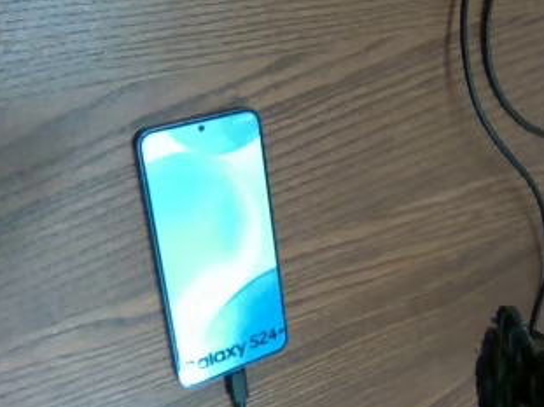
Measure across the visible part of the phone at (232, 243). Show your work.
Actual size ≈ 7.4 cm
Opposite edges: (156, 258), (275, 236)
Size in pixels = √((275 - 156)² + (258 - 236)²) = 121 px
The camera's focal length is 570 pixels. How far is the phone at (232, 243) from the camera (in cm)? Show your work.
Distance from the camera = focal length × actual size / size in pixels = 570 × 7.4 / 121 = 34.9 cm
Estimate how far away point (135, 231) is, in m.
0.316
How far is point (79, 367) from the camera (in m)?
0.313
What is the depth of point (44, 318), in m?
0.300
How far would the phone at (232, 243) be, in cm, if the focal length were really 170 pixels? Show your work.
Distance from the camera = focal length × actual size / size in pixels = 170 × 7.4 / 121 = 10.4 cm
